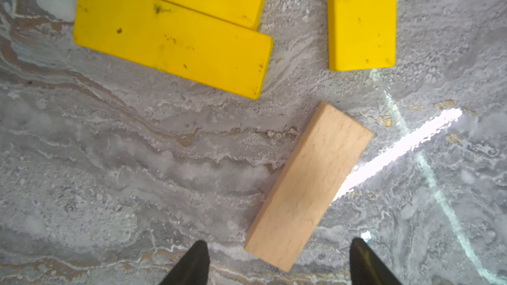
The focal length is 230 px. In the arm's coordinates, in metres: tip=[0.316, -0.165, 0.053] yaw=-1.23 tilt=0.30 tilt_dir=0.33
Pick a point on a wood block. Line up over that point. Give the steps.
Wood block: at (308, 184)
Spot straight below the gripper: (279, 209)
Gap right in the picture ≈ 0.015 m
Gap up in the picture ≈ 0.014 m
Picture right, in the arm's axes = (cos(yaw), sin(yaw)) = (cos(-1.23), sin(-1.23)) = (0.334, -0.942)
Picture up, in the arm's axes = (-sin(yaw), cos(yaw)) = (0.942, 0.334)
Move = gap right · picture right + gap up · picture up = 0.015 · (0.334, -0.942) + 0.014 · (0.942, 0.334) = (0.018, -0.009) m
New position = tip + move = (0.316, -0.165) + (0.018, -0.009) = (0.334, -0.174) m
Length of the move = √(0.018² + (-0.009)²) = 0.02012 m
Already lined up (within 0.02 m)? 0.02012 ≥ 0.02, so no
